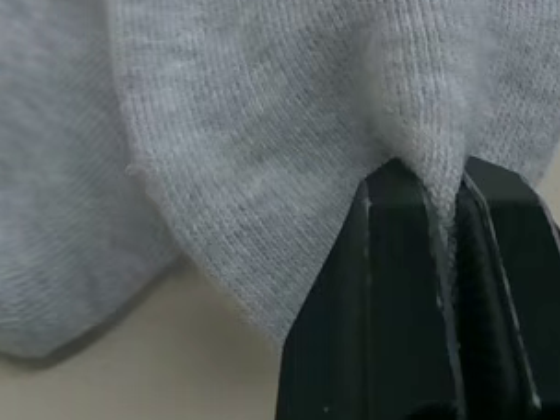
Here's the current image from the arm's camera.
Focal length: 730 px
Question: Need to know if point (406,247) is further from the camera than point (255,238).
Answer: no

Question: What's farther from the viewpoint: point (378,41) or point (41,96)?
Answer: point (41,96)

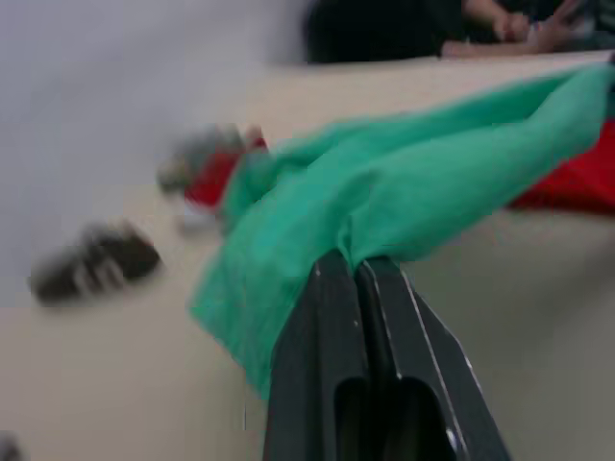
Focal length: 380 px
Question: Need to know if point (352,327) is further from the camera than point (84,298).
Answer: no

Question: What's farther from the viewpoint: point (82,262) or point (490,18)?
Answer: point (490,18)

